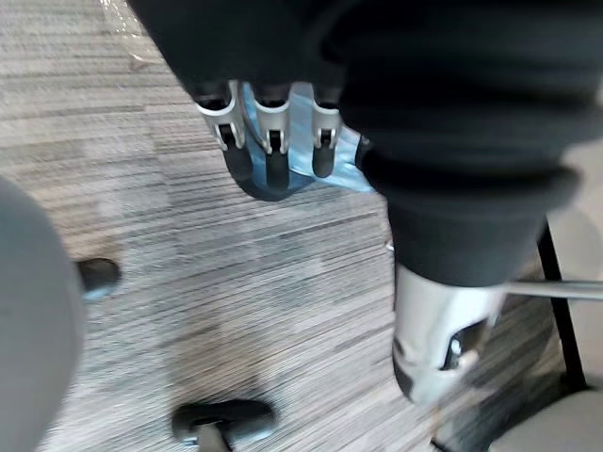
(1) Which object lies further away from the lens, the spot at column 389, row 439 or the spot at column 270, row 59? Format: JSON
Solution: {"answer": "spot at column 389, row 439"}
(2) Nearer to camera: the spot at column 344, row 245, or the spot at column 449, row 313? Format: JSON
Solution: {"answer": "spot at column 449, row 313"}
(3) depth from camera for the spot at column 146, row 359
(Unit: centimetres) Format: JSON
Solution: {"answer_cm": 48.3}
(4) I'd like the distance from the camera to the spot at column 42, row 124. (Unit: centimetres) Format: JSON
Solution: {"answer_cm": 45.2}
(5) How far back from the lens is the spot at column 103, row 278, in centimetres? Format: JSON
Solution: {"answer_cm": 44.0}
